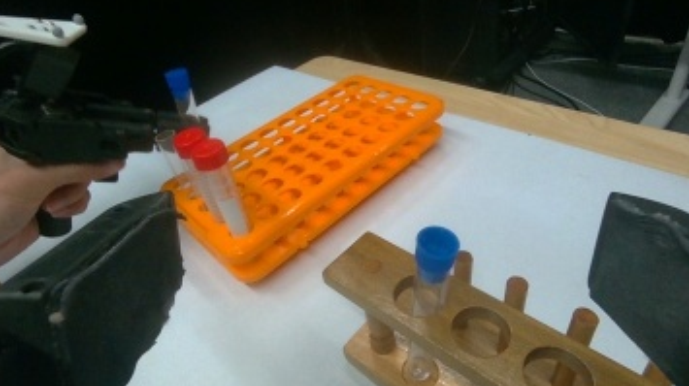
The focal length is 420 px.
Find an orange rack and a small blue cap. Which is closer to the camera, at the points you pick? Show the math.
Orange rack: at (319, 158), depth ≈ 35.7 cm
Small blue cap: at (437, 241), depth ≈ 16.1 cm
Compare the depths: 16.1 < 35.7
Closer: small blue cap
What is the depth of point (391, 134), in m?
0.360
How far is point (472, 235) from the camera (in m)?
0.320
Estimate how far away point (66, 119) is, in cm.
28.3
